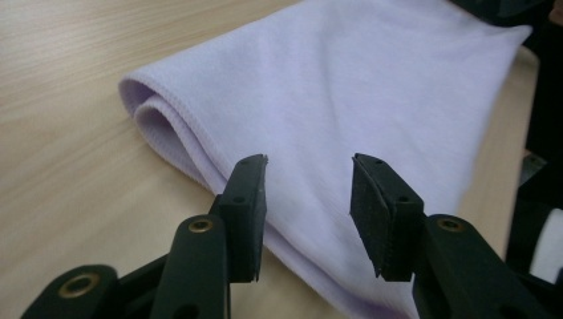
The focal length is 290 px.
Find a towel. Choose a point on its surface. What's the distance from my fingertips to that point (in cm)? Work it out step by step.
Where the fingertips would meet: at (307, 176), depth ≈ 11.2 cm
Towel: at (344, 77), depth ≈ 23.4 cm
Ahead = object depth - fingertip depth = 23.4 - 11.2 = 12.2 cm
Right of the fingertips ≈ 4.2 cm
Down from the fingertips ≈ -7.3 cm
Distance = √(ahead² + right² + down²) = √(12.2² + 4.2² + (-7.3)²) = 14.8 cm
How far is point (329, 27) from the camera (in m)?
0.263
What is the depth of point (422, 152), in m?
0.204
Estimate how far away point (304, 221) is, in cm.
13.6
